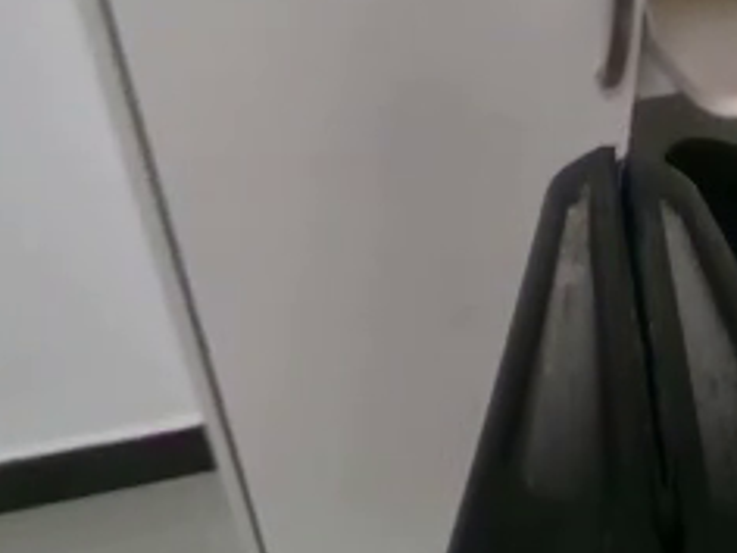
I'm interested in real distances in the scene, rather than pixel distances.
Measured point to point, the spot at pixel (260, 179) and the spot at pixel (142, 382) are 531 mm apart.
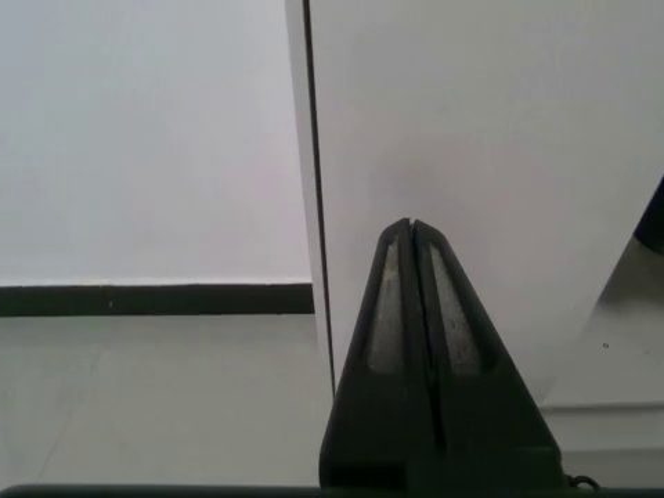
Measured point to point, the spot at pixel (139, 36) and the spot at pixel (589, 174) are 474 mm apart.
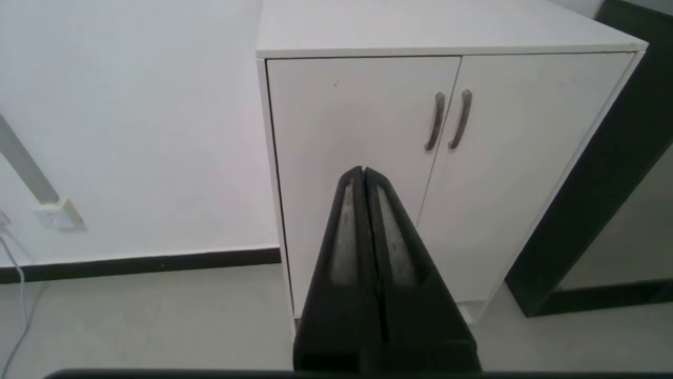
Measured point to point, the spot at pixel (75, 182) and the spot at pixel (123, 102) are 263 mm apart.
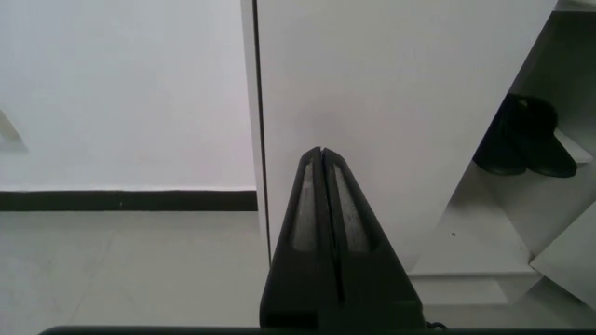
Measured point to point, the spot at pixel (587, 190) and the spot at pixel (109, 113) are 823 mm apart.
